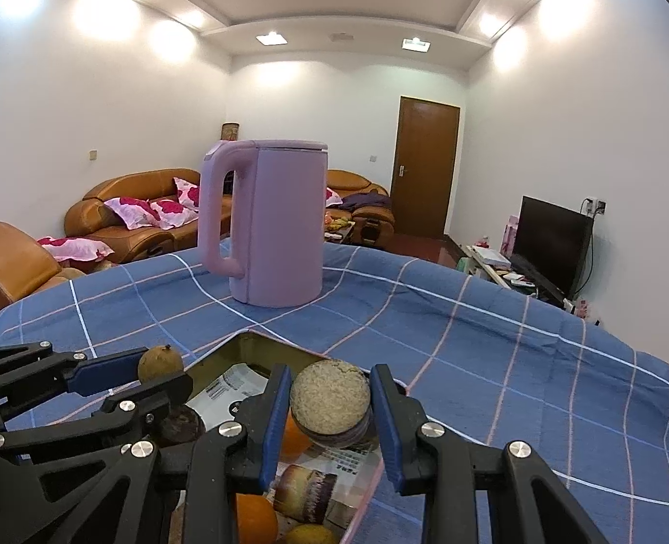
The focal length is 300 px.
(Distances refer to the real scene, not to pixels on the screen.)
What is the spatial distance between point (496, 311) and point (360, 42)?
14.276 ft

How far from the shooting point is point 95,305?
29.4cm

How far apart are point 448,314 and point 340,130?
4.153 meters

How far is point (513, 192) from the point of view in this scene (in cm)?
224.9

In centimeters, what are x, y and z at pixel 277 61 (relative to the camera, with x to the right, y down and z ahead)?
(-83.3, -324.2, 366.7)

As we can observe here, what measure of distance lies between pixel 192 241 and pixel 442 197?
3449 millimetres

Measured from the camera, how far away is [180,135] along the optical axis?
120.70 inches

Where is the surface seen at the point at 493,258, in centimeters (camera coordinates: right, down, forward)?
(113.2, -11.4, 191.2)

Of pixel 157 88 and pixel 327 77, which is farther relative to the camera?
pixel 327 77

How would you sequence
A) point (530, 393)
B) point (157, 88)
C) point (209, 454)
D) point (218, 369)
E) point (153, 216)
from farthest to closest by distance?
point (157, 88), point (153, 216), point (530, 393), point (218, 369), point (209, 454)

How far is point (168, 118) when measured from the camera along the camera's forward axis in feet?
9.170

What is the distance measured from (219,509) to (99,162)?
3058 millimetres

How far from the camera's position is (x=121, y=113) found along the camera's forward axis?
2065 millimetres

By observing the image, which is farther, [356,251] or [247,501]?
[356,251]

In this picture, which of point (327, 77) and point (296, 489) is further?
point (327, 77)

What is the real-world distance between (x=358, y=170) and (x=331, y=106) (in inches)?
41.46

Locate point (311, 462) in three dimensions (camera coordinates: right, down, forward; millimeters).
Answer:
(-16, 131, 175)

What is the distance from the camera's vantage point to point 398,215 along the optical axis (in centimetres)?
428.3

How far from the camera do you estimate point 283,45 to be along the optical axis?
3.446m

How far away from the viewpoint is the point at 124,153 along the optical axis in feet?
7.398

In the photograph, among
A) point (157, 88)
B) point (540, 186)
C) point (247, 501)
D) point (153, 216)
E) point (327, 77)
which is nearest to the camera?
point (247, 501)

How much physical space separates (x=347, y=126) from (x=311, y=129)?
1.694ft

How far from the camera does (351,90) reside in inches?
147.26
